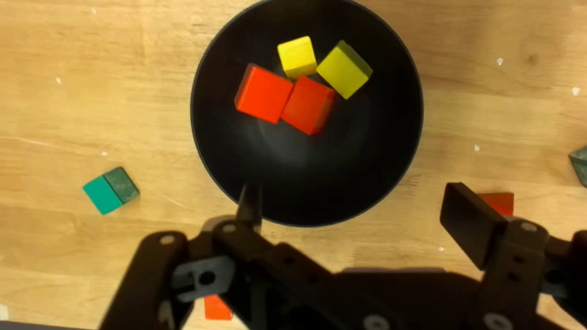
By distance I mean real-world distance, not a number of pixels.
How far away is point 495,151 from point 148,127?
32.7 centimetres

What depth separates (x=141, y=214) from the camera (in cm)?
34.7

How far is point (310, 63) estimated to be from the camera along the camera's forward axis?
0.272 metres

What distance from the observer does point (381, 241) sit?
1.125ft

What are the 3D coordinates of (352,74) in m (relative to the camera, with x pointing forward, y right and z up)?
(0.271, 0.047, 0.075)

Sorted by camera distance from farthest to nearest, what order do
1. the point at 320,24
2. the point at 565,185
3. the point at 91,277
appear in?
the point at 91,277 → the point at 565,185 → the point at 320,24

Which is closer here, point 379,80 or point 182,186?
point 379,80

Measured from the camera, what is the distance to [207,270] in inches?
4.40

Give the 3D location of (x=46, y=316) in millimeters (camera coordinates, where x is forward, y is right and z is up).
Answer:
(388, -286, -172)

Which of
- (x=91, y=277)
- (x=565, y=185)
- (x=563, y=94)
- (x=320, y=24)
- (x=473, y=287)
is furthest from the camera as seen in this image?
(x=91, y=277)

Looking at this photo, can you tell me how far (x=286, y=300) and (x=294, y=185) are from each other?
0.692 ft

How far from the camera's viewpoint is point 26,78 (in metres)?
0.314

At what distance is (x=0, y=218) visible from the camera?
1.166 feet

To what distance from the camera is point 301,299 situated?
7.8cm

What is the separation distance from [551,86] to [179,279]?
1.114 ft

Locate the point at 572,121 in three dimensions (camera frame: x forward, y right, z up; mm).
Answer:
(302, 248, 41)

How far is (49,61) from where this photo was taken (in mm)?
308

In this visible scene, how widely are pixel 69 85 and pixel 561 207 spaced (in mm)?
481

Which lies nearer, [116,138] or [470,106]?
[470,106]

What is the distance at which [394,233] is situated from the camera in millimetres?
340

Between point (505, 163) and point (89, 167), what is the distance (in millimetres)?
402

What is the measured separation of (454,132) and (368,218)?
0.376 feet

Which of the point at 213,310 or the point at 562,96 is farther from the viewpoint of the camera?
the point at 213,310
